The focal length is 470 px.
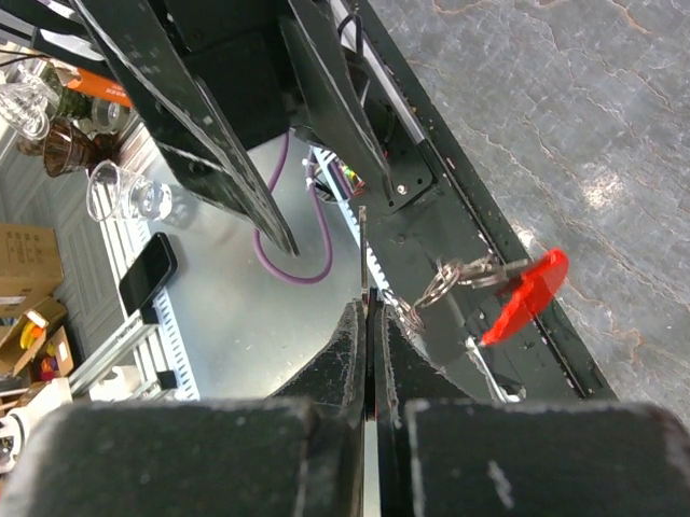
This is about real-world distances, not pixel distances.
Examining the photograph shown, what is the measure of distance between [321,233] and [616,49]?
0.352 m

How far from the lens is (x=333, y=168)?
1.852 feet

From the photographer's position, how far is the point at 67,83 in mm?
727

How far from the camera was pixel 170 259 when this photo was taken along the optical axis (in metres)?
0.725

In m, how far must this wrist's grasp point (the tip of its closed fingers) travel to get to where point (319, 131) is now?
0.102

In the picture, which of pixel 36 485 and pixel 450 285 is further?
pixel 450 285

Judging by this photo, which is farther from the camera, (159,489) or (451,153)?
(451,153)

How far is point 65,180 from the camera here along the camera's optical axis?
9.124 ft

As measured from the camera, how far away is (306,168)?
583mm

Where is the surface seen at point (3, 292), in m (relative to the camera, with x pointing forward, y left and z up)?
(2.590, 1.812, -0.181)

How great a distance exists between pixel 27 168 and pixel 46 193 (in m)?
0.375

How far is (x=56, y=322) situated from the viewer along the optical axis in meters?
2.551

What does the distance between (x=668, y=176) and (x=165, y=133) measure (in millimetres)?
373

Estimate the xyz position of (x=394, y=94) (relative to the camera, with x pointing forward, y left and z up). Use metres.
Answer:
(0.521, -0.056, 0.186)

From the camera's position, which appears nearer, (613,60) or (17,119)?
(613,60)

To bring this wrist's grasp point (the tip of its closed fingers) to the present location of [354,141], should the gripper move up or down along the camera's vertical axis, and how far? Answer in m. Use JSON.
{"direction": "up", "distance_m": 0.064}

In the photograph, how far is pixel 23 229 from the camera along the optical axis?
8.867 feet

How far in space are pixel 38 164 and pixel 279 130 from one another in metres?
3.421

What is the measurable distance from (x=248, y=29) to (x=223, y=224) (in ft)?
1.643

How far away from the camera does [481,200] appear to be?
456 millimetres

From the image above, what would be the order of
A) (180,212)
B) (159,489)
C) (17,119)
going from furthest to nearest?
(17,119)
(180,212)
(159,489)

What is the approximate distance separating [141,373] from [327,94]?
0.710 metres

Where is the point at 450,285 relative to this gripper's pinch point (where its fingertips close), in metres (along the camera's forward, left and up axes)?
(0.304, -0.096, -0.009)

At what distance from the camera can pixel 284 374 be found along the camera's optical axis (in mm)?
583

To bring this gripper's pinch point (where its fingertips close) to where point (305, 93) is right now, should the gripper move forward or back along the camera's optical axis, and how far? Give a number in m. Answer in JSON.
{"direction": "forward", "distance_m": 0.054}

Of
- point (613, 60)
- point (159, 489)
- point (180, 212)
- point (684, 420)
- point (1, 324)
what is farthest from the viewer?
point (1, 324)

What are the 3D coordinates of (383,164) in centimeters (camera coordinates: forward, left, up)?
(17.4, -1.5, 3.5)
